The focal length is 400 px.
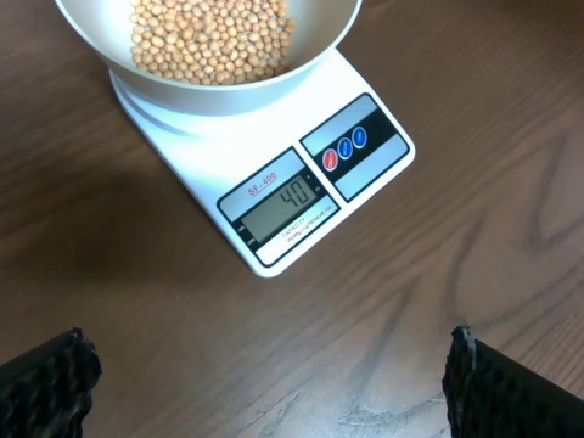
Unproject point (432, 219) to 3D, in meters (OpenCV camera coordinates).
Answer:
(0.107, 0.000, 0.306)

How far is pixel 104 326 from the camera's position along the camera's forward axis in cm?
25.2

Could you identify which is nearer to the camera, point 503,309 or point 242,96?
point 242,96

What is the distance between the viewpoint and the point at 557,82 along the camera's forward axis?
358 mm

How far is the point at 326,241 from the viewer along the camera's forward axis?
0.289 meters

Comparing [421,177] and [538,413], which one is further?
[421,177]

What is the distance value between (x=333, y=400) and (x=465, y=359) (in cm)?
18.9

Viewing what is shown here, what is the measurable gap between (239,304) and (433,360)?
0.467ft

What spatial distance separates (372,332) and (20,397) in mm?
238

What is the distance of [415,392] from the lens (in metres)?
0.274

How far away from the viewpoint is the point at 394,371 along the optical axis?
27.5 cm

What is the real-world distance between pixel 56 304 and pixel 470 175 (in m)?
0.317

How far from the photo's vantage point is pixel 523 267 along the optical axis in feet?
1.013

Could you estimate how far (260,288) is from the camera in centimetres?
27.4

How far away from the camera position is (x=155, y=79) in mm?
185

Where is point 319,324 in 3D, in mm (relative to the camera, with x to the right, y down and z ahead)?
(19, 73, 274)

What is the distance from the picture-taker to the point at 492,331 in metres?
0.293

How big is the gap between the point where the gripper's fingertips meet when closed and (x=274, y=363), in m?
0.180

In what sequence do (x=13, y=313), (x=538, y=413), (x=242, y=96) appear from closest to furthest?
(x=538, y=413), (x=242, y=96), (x=13, y=313)

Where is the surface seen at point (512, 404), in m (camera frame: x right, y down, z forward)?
(0.043, 0.036, 0.078)

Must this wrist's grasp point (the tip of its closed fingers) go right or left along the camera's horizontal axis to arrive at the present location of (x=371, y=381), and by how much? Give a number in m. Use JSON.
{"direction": "right", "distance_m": 0.059}

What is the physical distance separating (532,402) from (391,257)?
223 millimetres

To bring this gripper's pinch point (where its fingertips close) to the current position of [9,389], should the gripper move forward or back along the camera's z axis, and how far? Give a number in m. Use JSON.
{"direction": "back", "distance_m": 0.026}

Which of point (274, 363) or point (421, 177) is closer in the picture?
point (274, 363)

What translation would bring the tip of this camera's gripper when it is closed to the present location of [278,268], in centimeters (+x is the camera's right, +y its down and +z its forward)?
(-0.4, -0.1, 16.8)

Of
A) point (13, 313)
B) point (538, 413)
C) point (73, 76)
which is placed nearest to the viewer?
point (538, 413)

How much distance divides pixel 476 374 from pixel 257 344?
19.2 cm
